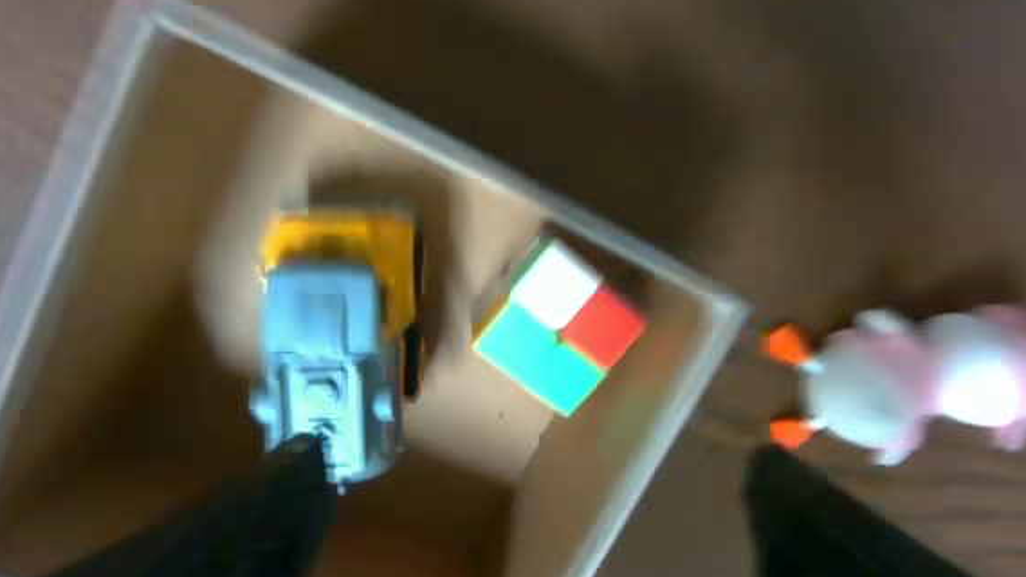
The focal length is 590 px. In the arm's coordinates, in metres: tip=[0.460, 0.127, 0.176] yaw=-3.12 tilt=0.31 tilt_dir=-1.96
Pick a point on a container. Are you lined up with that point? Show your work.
Container: at (211, 125)
Where the gripper would land: (490, 311)
Gap right in the picture ≈ -0.102 m
Gap up in the picture ≈ 0.069 m
Picture right, in the arm's axes = (cos(yaw), sin(yaw)) = (cos(-3.12), sin(-3.12)) = (-1.000, -0.022)
Picture up, in the arm's axes = (-sin(yaw), cos(yaw)) = (0.022, -1.000)
Move = gap right × picture right + gap up × picture up = -0.102 × (-1.000, -0.022) + 0.069 × (0.022, -1.000) = (0.104, -0.067) m
Target = tip + move = (0.460, 0.127) + (0.104, -0.067) = (0.564, 0.060) m
Length of the move = √(0.104² + (-0.067)²) = 0.124 m
Lined up (within 0.02 m)? 0.124 ≥ 0.02, so no
